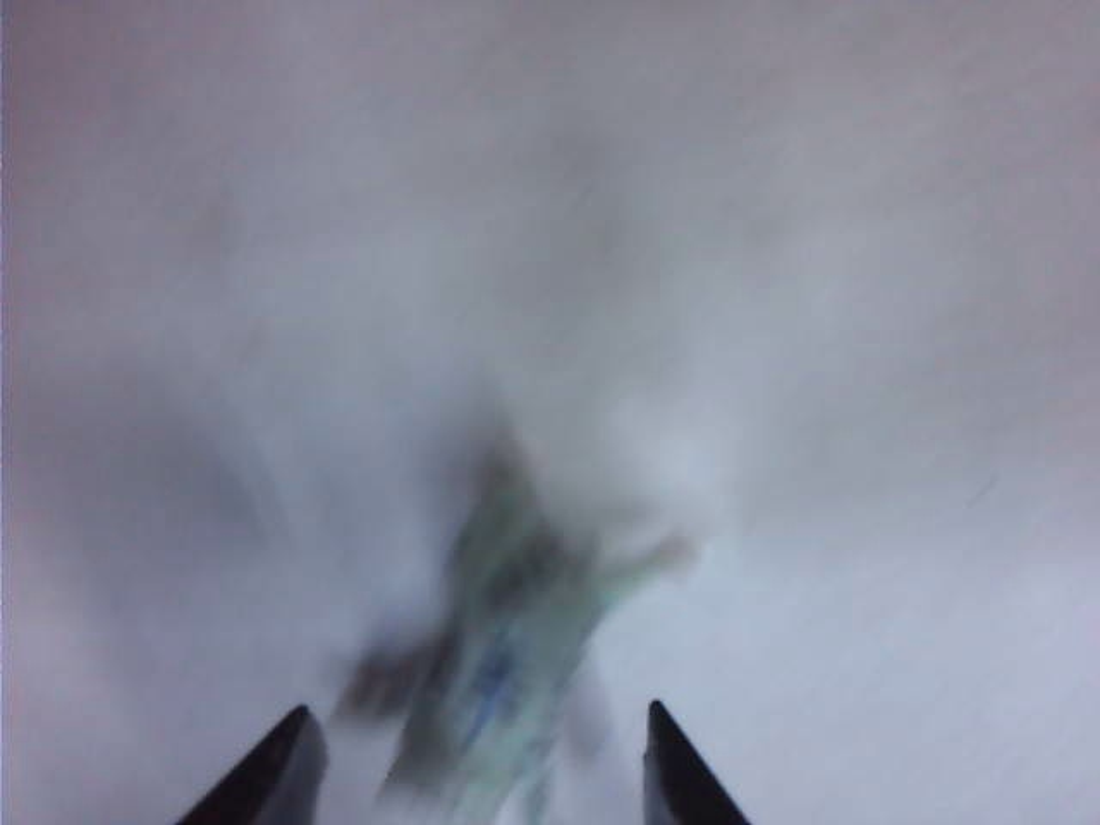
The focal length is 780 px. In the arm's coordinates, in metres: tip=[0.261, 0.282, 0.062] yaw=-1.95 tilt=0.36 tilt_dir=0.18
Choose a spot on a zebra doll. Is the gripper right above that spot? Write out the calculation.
Zebra doll: pixel (518, 638)
Going straight down, the gripper lands at: (548, 589)
Error right in the picture: about -0.005 m
Error up in the picture: about -0.009 m
Picture right, in the arm's axes = (cos(yaw), sin(yaw)) = (cos(-1.95), sin(-1.95)) = (-0.370, -0.929)
Picture up, in the arm's axes = (-sin(yaw), cos(yaw)) = (0.929, -0.370)
Move = error right * picture right + error up * picture up = -0.005 * (-0.370, -0.929) + (-0.009) * (0.929, -0.370) = (-0.007, 0.008) m
New position = tip + move = (0.261, 0.282) + (-0.007, 0.008) = (0.254, 0.290) m
Distance to move = sqrt((-0.007)^2 + 0.008^2) = 0.011 m
Lined up (within 0.02 m)? 0.011 < 0.02, so yes
